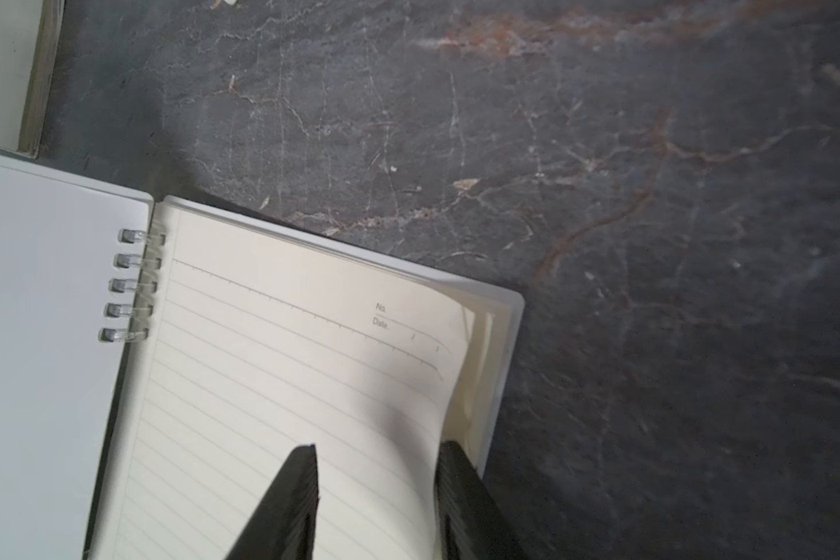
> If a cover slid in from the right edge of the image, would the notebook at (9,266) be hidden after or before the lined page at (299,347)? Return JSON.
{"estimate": "after"}
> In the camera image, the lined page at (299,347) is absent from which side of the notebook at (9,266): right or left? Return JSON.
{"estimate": "left"}
